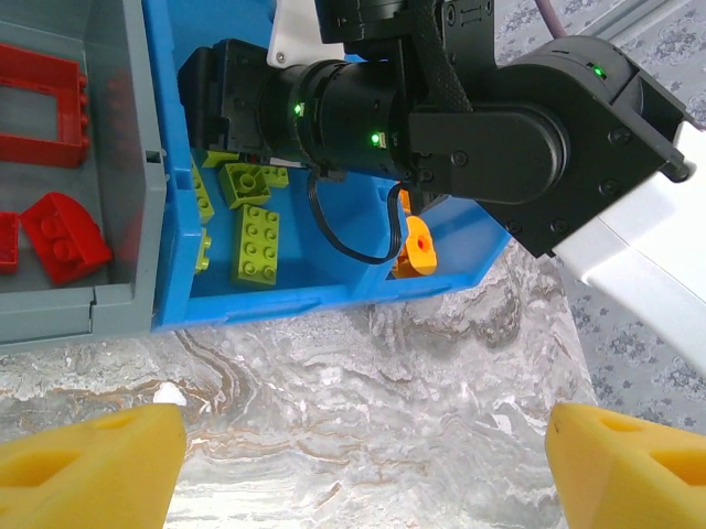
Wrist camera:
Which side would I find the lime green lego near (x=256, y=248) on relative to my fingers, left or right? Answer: I'm going with left.
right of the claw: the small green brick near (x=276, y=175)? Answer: No
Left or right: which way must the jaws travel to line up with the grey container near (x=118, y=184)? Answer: Left, I think.
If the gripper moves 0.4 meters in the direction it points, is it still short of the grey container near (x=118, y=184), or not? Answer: No
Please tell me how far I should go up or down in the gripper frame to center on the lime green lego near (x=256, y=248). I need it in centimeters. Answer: Shift 6.3 centimeters down.
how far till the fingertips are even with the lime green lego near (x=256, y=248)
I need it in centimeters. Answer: 24.2 centimeters more.
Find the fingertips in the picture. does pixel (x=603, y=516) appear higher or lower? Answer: Pixel (x=603, y=516) is lower in the picture.
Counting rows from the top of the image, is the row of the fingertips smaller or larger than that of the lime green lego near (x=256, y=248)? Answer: The row number is larger for the fingertips.
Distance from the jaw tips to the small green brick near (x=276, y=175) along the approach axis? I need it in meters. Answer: Approx. 0.317 meters.
